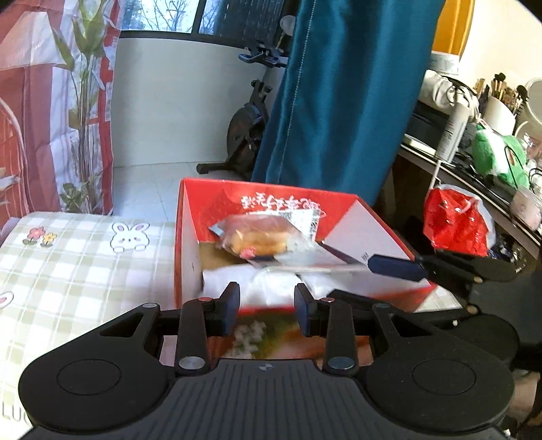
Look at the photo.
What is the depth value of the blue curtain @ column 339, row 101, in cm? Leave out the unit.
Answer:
41.0
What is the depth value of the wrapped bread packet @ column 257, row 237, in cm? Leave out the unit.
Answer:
32.1
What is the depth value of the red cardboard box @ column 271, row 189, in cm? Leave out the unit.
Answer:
38.3
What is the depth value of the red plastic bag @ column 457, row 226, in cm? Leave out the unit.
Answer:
37.4
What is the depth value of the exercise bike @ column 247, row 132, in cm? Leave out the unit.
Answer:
154.1
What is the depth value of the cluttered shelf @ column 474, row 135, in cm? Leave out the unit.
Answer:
45.3
